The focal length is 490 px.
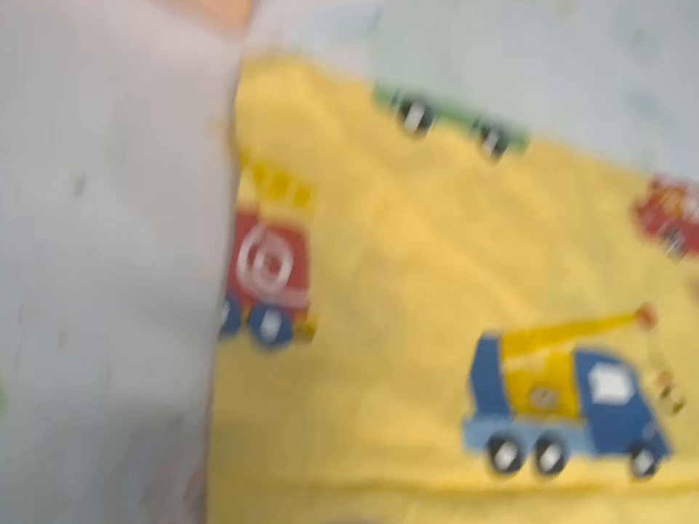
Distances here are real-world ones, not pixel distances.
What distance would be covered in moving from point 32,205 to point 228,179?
0.231 feet

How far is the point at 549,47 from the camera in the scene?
0.34 metres

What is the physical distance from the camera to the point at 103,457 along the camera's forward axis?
15.1 centimetres

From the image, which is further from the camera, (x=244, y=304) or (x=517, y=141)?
(x=517, y=141)

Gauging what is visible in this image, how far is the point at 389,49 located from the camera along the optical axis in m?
0.28

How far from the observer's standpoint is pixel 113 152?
19.4cm

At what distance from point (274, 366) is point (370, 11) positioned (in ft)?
0.64

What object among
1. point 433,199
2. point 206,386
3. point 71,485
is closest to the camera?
point 71,485

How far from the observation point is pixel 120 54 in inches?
8.31

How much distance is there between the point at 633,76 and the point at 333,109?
25.1 centimetres

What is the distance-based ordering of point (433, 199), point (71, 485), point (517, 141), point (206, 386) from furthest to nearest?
1. point (517, 141)
2. point (433, 199)
3. point (206, 386)
4. point (71, 485)

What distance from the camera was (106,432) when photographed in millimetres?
154

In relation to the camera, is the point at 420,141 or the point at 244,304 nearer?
the point at 244,304

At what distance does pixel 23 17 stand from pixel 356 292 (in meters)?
0.16

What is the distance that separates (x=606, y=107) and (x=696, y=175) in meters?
0.08

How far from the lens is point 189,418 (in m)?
0.17

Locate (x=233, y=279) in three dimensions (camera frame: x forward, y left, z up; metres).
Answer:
(0.192, 0.045, -0.008)

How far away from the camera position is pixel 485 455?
0.20 m

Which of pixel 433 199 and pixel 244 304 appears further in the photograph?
pixel 433 199

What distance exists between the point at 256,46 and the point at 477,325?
0.522 ft

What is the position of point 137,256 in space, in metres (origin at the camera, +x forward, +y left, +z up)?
(0.181, 0.078, 0.001)

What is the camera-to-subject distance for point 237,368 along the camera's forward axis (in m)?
0.18

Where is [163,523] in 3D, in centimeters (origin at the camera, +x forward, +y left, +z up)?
(14.9, 6.0, -8.0)
